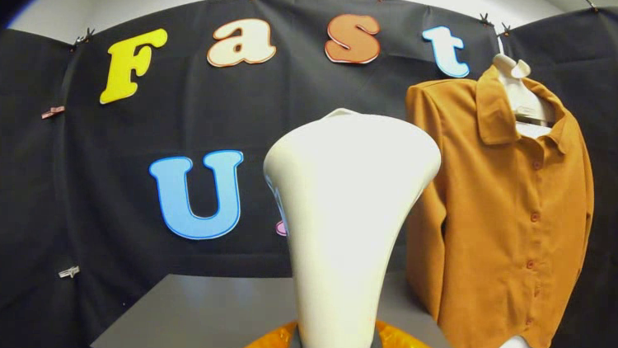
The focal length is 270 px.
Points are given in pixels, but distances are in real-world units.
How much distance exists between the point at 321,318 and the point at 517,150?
423mm

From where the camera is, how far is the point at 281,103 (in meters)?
0.880

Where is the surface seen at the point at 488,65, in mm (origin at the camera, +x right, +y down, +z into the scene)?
(767, -593, 921)

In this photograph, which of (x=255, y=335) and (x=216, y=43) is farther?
(x=216, y=43)

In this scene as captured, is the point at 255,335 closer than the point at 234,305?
Yes

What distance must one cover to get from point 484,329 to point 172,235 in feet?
3.221

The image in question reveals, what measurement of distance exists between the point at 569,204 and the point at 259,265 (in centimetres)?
93.4

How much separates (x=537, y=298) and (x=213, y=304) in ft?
2.079

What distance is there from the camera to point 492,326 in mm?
327

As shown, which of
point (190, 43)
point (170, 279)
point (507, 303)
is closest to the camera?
point (507, 303)

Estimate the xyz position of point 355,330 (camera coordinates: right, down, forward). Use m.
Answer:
(0.018, 0.076, 0.096)

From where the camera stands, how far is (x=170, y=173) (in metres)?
0.859

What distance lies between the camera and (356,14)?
0.873m

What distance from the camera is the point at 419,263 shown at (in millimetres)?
372

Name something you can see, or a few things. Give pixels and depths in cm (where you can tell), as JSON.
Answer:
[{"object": "white hanger", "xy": [521, 92]}, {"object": "cream-white garment steamer", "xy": [344, 246], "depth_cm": 10.9}, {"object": "orange-brown button-up shirt", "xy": [505, 213], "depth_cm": 34.3}, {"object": "grey table", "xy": [199, 318], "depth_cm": 37.8}]

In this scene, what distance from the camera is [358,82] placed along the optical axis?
0.889 meters

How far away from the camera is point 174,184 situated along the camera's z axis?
0.862m

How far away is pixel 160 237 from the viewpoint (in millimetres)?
870
